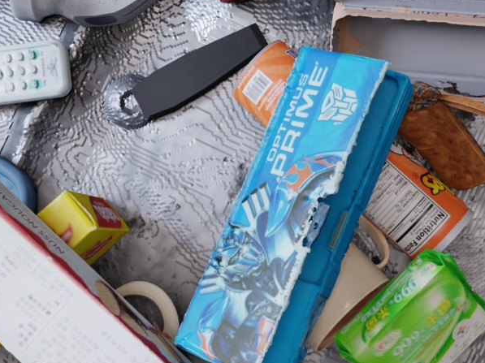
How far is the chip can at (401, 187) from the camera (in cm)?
60.9
